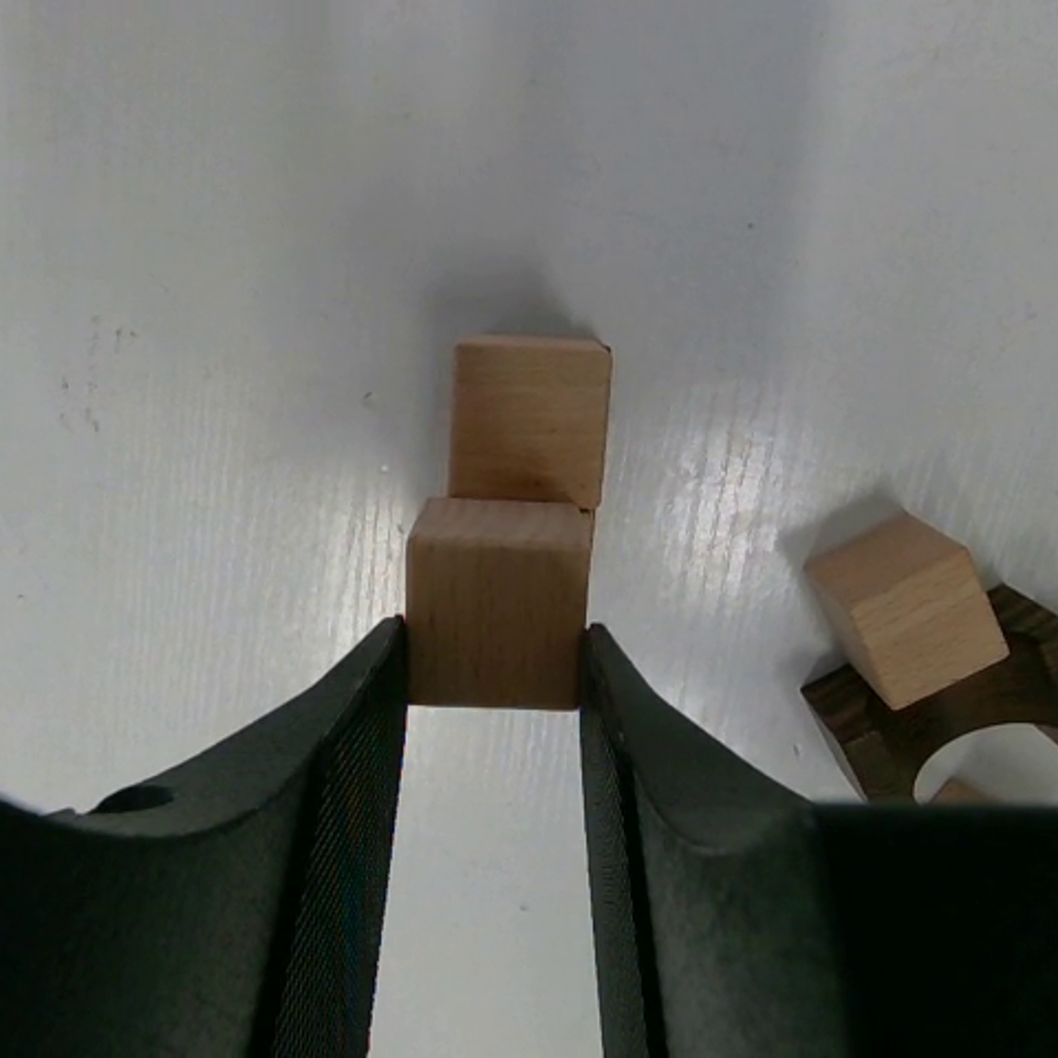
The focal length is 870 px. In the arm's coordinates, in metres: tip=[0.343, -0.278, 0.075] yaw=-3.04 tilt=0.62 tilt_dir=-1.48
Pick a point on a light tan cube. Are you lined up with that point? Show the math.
Light tan cube: at (900, 594)
Spot straight below the gripper: (493, 636)
Gap right in the image: about 0.088 m
Gap up in the image: about -0.005 m, after correcting for the viewing angle (in raw pixels, the point is above the landing spot)
Image right, in the arm's axes = (cos(yaw), sin(yaw)) = (cos(-3.04), sin(-3.04)) = (-0.995, -0.101)
Image up, in the arm's axes = (-sin(yaw), cos(yaw)) = (0.101, -0.995)
Move = gap right * image right + gap up * image up = 0.088 * (-0.995, -0.101) + (-0.005) * (0.101, -0.995) = (-0.088, -0.004) m
Target = tip + move = (0.343, -0.278) + (-0.088, -0.004) = (0.255, -0.282) m
Length of the move = sqrt((-0.088)^2 + (-0.004)^2) = 0.088 m
Lined up (within 0.02 m)? 0.088 >= 0.02, so no
